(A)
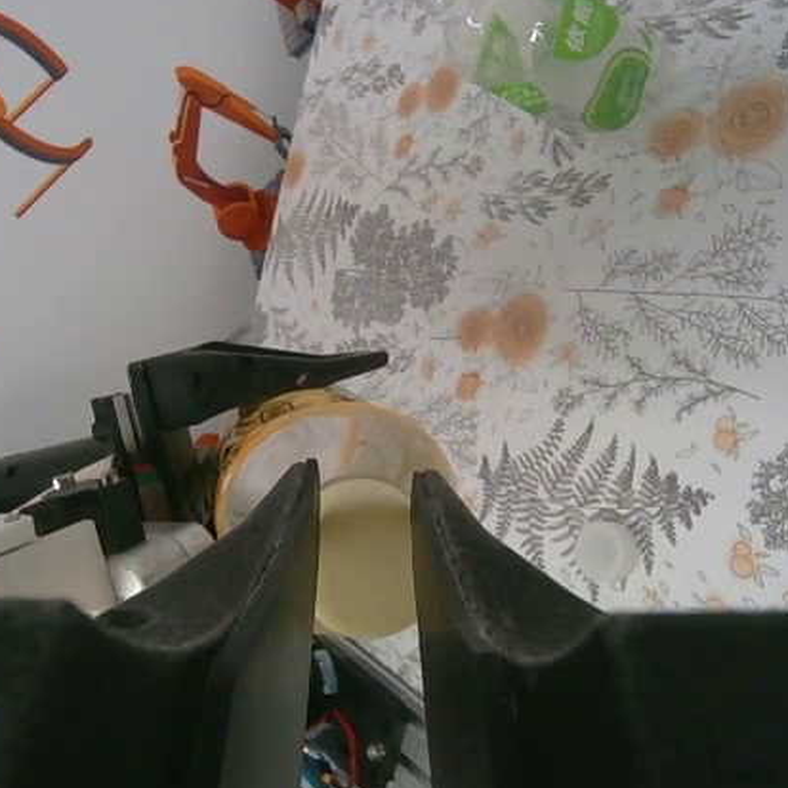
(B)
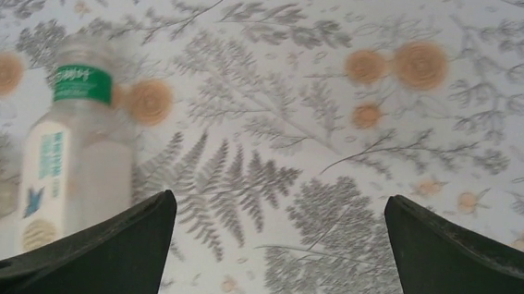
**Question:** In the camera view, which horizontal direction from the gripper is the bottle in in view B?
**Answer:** Left.

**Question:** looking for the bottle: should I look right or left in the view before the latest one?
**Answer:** Right.

